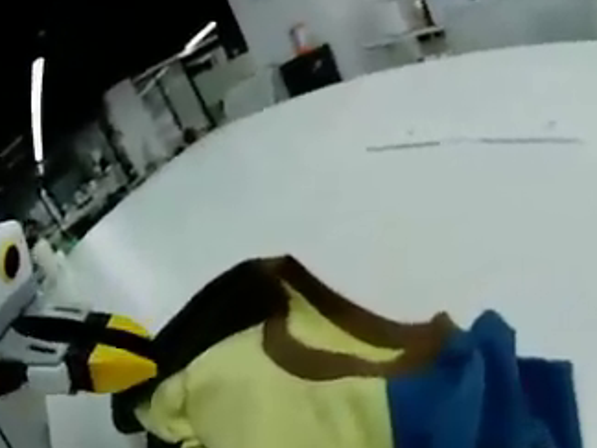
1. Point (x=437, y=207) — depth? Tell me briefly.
From where the picture was taken, point (x=437, y=207) is about 13 inches away.
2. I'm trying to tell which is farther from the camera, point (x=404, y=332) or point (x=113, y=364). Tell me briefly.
Looking at point (x=404, y=332) and point (x=113, y=364), the one further back is point (x=113, y=364).
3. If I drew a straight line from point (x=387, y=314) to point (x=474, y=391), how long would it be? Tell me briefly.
Measured point to point, point (x=387, y=314) and point (x=474, y=391) are 5 inches apart.
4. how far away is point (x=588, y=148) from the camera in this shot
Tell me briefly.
The distance from the camera to point (x=588, y=148) is 12 inches.
